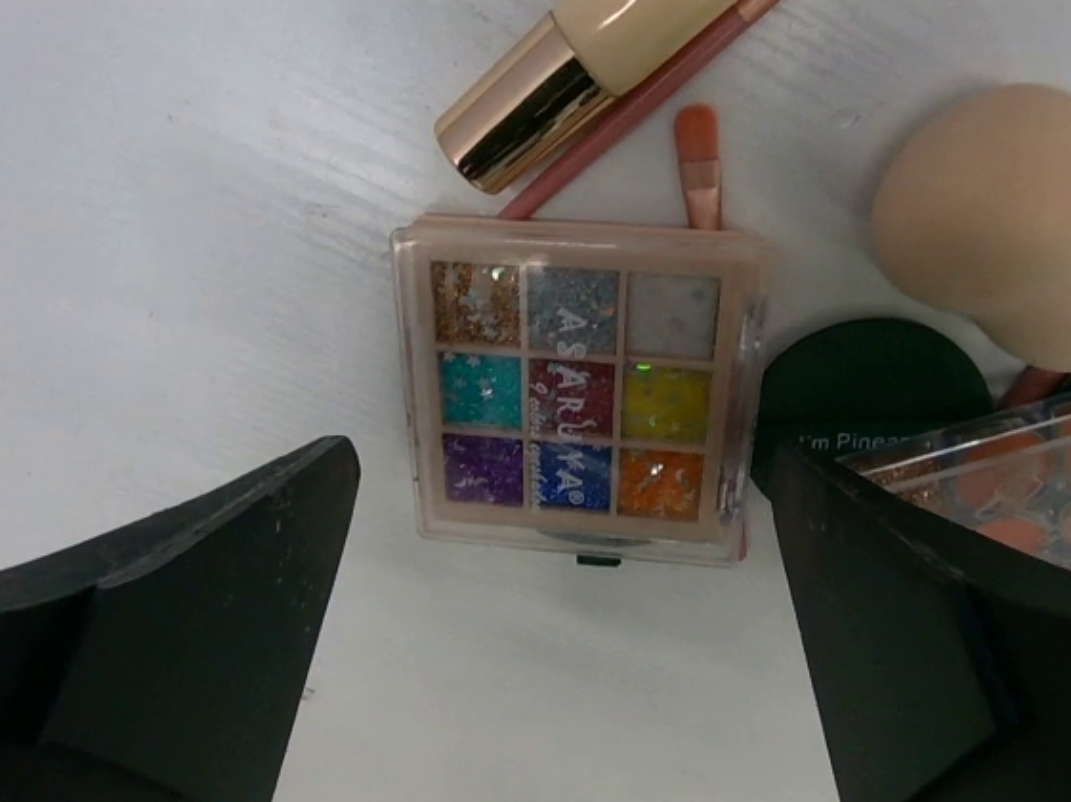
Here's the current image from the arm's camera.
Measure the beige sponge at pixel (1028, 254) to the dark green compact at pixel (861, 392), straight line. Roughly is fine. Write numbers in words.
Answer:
Five centimetres
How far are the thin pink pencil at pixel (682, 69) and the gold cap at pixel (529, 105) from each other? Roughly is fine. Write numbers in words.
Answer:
Three centimetres
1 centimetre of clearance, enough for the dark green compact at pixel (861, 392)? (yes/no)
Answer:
No
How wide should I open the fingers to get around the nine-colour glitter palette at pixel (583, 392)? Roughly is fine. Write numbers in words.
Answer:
Seven centimetres
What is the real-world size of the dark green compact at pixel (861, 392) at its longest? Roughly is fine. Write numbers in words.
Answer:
Four centimetres
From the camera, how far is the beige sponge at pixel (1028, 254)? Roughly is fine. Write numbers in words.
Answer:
Eleven centimetres
